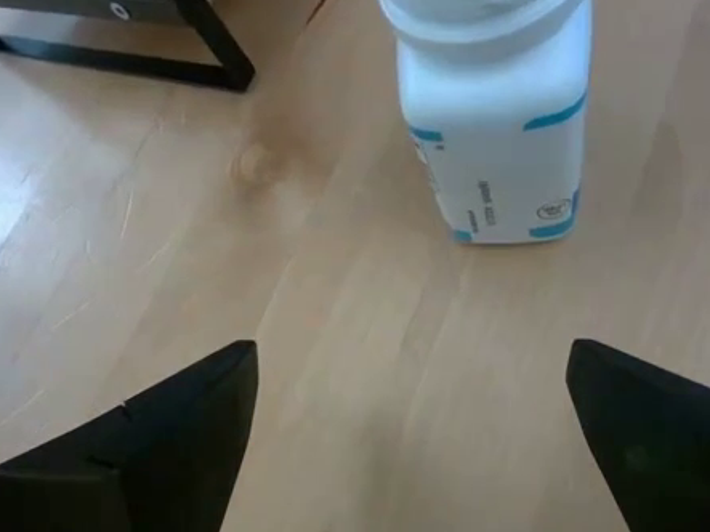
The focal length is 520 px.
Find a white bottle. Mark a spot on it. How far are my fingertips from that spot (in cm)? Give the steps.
Where the fingertips would meet: pixel (410, 368), depth ≈ 11.0 cm
White bottle: pixel (496, 114), depth ≈ 9.5 cm
Ahead = object depth − fingertip depth = 9.5 − 11.0 = -1.5 cm
Right of the fingertips ≈ 1.4 cm
Down from the fingertips ≈ -4.9 cm
Distance = √(ahead² + right² + down²) = √((-1.5)² + 1.4² + (-4.9)²) = 5.3 cm
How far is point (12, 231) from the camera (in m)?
0.226
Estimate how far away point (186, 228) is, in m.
0.193
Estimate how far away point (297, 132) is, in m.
0.194
